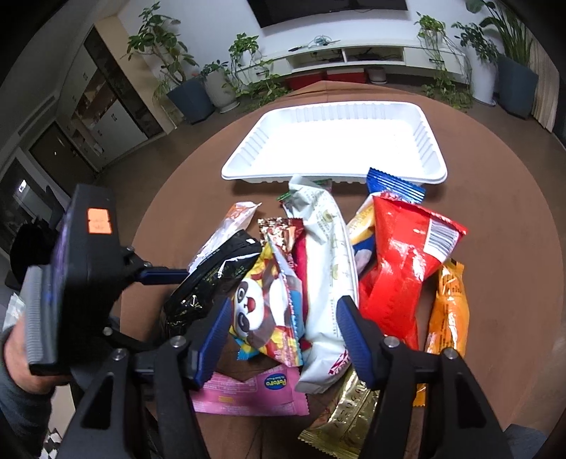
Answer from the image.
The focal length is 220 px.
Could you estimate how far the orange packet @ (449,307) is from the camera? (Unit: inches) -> 4.3 in.
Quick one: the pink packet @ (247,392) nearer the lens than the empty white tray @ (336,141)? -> Yes.
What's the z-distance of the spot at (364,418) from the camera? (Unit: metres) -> 0.098 m.
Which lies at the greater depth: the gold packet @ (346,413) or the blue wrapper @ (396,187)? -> The blue wrapper.
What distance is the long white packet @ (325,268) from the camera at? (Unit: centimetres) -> 13.9 cm.
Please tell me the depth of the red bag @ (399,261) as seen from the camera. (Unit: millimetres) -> 115 mm.
